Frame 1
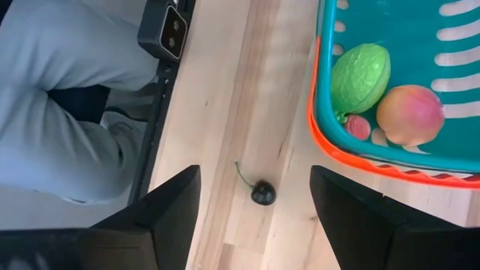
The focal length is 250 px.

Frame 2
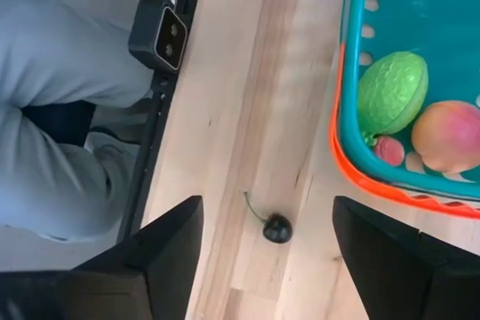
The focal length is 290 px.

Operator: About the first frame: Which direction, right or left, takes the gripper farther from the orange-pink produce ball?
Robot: Left.
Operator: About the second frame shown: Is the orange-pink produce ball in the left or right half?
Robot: Right.
